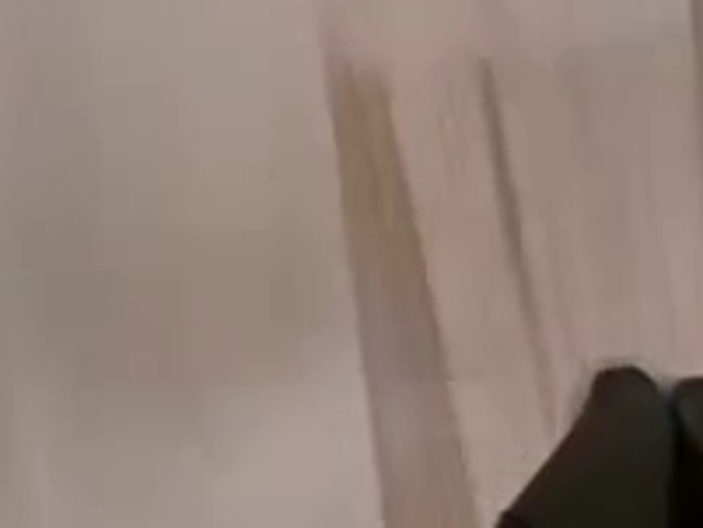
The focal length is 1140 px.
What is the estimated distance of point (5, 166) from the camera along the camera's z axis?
0.469 feet

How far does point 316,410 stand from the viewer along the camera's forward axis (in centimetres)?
14.3

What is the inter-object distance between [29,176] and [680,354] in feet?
0.264

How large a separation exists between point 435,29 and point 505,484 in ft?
0.184

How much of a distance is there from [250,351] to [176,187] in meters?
0.022

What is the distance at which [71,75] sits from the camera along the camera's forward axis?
14.0 centimetres

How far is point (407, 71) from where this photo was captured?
134 millimetres

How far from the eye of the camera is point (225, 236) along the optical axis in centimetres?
14.1

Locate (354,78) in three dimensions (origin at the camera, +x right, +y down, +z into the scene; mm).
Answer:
(1, -22, 135)

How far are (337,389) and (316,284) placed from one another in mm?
13

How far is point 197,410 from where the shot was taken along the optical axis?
0.476 ft

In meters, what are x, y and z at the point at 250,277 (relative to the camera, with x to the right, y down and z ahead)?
(-0.011, 0.002, 0.141)

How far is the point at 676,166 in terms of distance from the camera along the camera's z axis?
0.130 metres

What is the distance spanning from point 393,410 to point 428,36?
0.046 meters

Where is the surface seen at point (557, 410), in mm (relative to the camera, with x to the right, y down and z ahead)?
(26, 18, 138)

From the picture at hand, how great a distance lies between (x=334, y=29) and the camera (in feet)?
0.440

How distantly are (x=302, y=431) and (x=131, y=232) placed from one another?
3.2cm

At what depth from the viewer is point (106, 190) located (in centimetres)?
14.2
